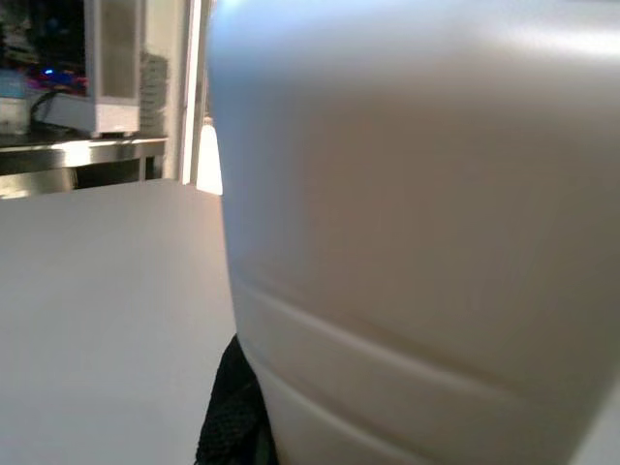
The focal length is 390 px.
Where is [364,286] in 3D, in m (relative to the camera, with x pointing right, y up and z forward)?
(0.010, -0.010, 0.065)

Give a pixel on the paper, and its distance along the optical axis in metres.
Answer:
(426, 223), 0.062 metres

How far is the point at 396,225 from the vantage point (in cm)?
6.2

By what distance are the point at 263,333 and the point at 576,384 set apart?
56 millimetres

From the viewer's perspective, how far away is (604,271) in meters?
0.083

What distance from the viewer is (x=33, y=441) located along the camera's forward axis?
179mm

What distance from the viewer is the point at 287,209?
0.088 metres

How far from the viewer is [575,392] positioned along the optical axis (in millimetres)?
67

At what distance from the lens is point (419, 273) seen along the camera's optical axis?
2.68 inches

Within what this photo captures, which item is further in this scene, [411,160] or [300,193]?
[300,193]

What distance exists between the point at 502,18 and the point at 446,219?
0.047m

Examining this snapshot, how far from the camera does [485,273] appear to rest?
6.8 centimetres

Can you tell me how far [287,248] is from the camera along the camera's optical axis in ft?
0.221

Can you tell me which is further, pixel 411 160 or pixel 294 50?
pixel 294 50

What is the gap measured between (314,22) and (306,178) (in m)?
0.032

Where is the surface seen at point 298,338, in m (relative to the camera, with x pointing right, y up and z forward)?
(-0.002, -0.020, 0.071)
